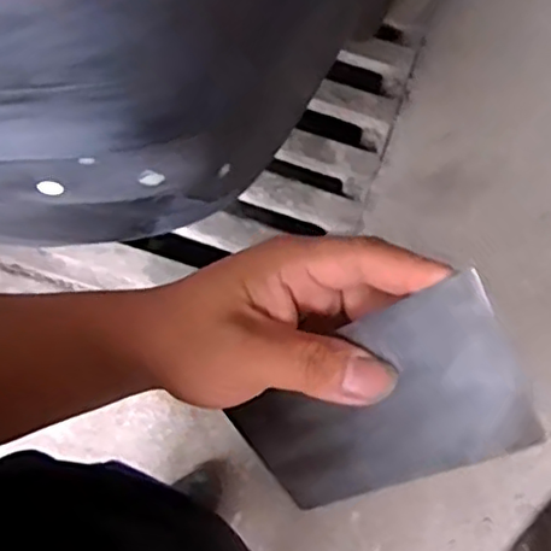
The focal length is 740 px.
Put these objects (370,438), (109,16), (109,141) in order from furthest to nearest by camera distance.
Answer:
(109,141) > (109,16) > (370,438)

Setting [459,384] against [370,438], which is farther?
[370,438]

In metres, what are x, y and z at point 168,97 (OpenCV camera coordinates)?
(-0.118, -0.196, 0.827)

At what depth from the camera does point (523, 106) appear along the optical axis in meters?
1.73

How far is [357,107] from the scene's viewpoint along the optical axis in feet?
5.68

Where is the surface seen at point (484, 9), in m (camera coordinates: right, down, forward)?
(0.525, -0.670, 1.872)

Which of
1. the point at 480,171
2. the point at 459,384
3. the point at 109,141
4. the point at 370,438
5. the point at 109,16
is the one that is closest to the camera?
the point at 459,384

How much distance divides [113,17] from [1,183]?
28.7cm

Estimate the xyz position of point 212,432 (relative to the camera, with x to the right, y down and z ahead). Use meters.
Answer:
(-0.122, 0.305, 1.443)

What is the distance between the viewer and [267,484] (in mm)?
1410

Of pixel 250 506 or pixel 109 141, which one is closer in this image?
pixel 109 141

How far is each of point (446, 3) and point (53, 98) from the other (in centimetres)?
130.8

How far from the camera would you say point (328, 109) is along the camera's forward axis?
5.618ft

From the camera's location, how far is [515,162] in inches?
64.03

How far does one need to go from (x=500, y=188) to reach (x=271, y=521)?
84.2 cm

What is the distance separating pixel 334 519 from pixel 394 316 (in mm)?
1190

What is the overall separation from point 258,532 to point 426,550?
1.017 feet

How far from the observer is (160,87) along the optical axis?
817 mm

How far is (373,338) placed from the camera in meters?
0.29

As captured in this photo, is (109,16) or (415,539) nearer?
(109,16)

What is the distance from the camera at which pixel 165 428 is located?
1.45m

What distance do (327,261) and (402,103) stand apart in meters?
1.54

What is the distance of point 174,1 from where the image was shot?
74.9 cm
